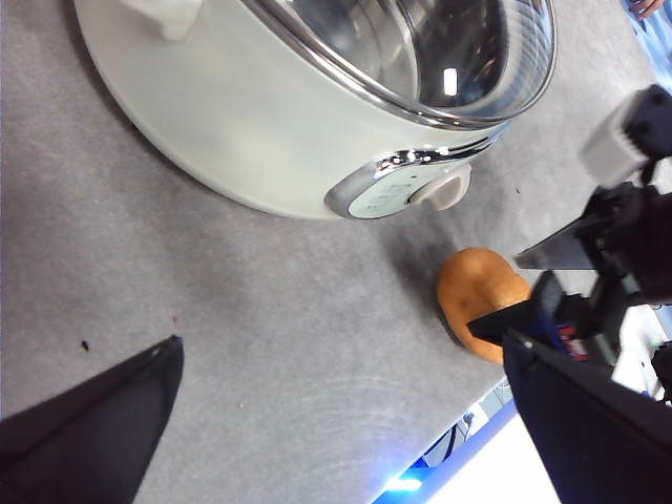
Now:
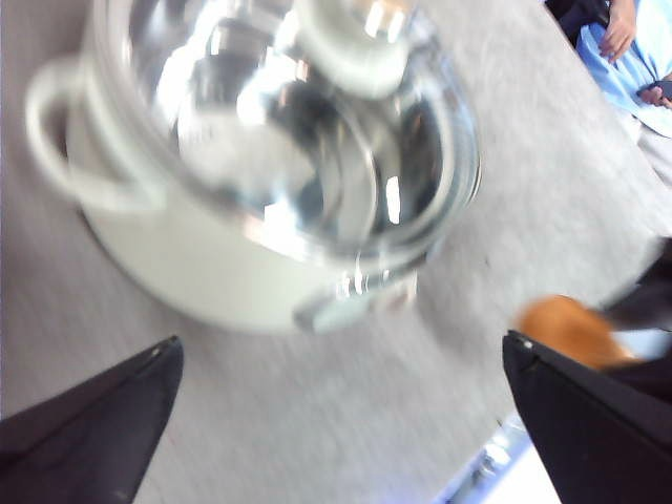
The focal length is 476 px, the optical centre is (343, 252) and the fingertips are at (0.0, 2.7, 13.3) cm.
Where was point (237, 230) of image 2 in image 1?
[287, 40]
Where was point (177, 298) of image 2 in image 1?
[197, 170]
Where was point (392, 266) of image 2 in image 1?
[451, 142]
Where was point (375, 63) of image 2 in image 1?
out of view
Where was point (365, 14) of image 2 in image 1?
out of view
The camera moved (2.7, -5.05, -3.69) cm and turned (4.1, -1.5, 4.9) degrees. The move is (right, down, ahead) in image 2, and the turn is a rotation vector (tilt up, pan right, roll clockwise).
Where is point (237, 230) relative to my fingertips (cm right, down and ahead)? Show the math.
In image 1: (287, 40)
Lens distortion: small
Without the rotation = (287, 40) rotated by (-4.1, 1.5, -4.9) degrees = (285, 85)
Shift in y = 85 − 230 = -145 px
Pixels from centre = 85 − 252 = -167 px
Depth = (focal length × move down − pixels from centre × move ahead) / shift = (476 × (-5.05) − (-167) × (-3.69)) / (-145) = (-2403.8 − 616.23) / (-145) = -3020.03 / (-145) = 20.8 cm
Right of the camera = (x − centre x) × depth / focal length = (237 − 343) × 20.8 / 476 = -4.6 cm
Down from the camera = (y − centre y) × depth / focal length = (230 − 252) × 20.8 / 476 = -1.0 cm
From the fingertips = (right, down, depth) − fingertips = (-4.6, -1.0, 20.8) − (0.0, 2.7, 13.3) = (-4.6, -3.7, 7.5) cm
If I closed now, would that point be between the fingertips? no
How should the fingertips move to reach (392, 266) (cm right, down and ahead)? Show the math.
In image 1: (451, 142)
Lens distortion: small
Without the rotation = (451, 142) rotated by (-4.1, 1.5, -4.9) degrees = (454, 168)
Shift in y = 168 − 266 = -98 px
Pixels from centre = 168 − 252 = -84 px
Depth = (focal length × move down − pixels from centre × move ahead) / shift = (476 × (-5.05) − (-84) × (-3.69)) / (-98) = (-2403.8 − 309.96) / (-98) = -2713.76 / (-98) = 27.7 cm
Right of the camera = (x − centre x) × depth / focal length = (392 − 343) × 27.7 / 476 = 2.9 cm
Down from the camera = (y − centre y) × depth / focal length = (266 − 252) × 27.7 / 476 = 0.8 cm
From the fingertips = (right, down, depth) − fingertips = (2.9, 0.8, 27.7) − (0.0, 2.7, 13.3) = (2.9, -1.9, 14.4) cm
If I closed now, would that point be between the fingertips? no
